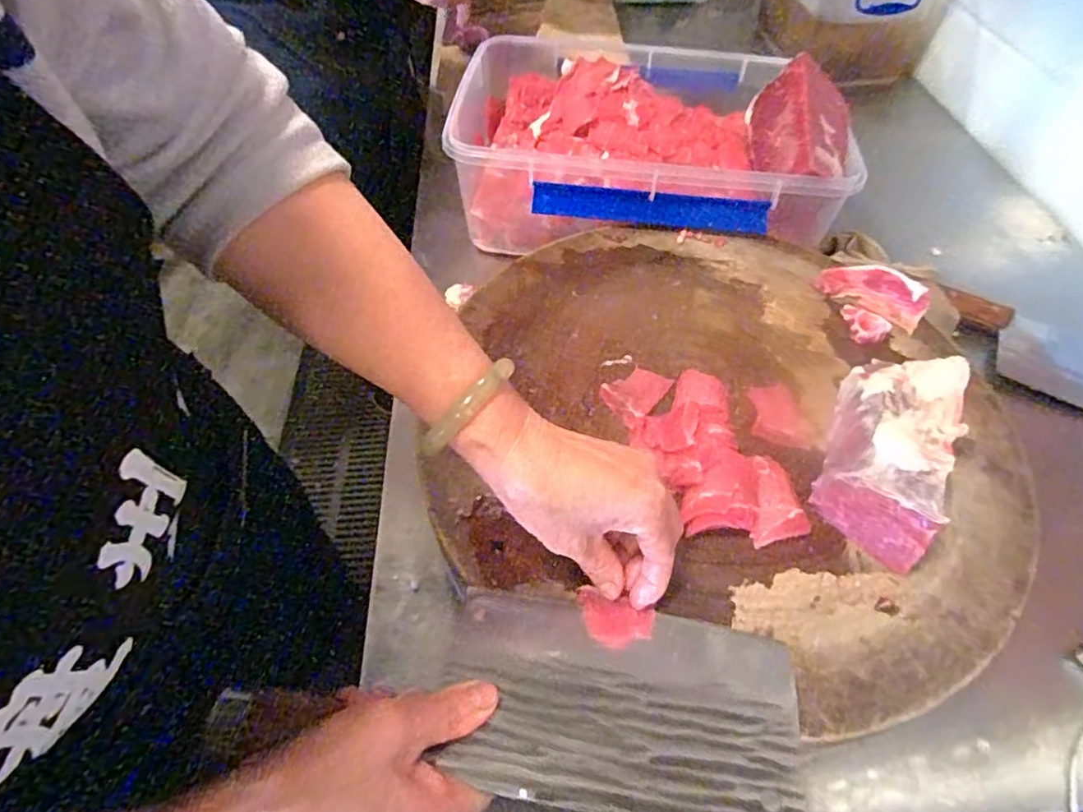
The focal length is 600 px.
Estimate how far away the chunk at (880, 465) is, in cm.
42.1
